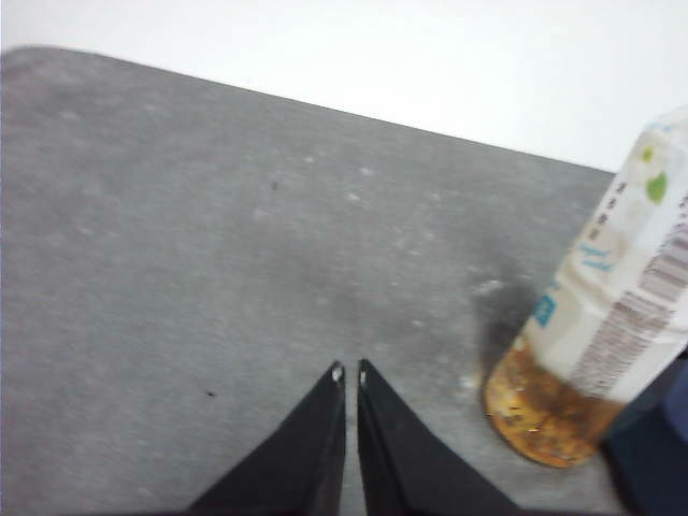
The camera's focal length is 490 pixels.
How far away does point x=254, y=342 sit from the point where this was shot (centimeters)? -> 28.6
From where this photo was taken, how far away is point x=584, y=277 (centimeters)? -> 22.2
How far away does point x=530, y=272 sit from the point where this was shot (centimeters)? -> 43.4
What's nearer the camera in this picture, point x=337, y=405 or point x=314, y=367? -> point x=337, y=405
